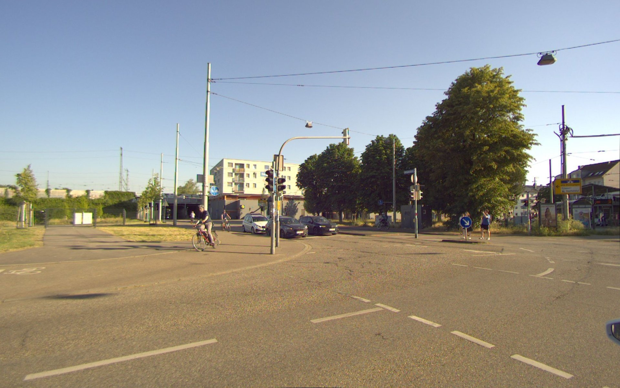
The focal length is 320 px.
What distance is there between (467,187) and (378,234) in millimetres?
13853

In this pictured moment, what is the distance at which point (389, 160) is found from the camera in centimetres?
4735

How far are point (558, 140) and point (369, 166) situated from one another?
25450 mm

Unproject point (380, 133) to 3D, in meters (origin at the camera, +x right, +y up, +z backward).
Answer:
(10.94, 9.67, -51.22)

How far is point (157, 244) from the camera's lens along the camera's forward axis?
1408cm

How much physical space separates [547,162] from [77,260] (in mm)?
46021

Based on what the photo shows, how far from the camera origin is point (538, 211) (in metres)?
26.9

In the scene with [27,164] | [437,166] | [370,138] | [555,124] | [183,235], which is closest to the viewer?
[183,235]

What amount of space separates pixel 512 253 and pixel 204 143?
674 inches

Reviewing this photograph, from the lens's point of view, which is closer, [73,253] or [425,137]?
[73,253]

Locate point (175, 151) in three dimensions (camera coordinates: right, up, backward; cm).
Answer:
(-1422, 446, -3304)

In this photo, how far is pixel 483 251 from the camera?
11.6m

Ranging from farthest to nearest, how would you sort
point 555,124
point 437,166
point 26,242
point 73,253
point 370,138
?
point 370,138 > point 437,166 > point 555,124 > point 26,242 > point 73,253

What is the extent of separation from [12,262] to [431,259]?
12542mm

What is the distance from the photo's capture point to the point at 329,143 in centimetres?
5562

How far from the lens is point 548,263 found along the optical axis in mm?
9013

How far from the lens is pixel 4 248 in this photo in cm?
1231

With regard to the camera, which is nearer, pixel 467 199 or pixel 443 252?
pixel 443 252

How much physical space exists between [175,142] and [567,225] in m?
37.6

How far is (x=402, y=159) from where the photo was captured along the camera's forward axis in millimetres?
49333

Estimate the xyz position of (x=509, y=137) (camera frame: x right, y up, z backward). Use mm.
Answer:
(18444, 5279, -29738)

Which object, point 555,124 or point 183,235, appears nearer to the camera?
point 183,235

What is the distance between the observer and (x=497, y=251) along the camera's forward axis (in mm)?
11477
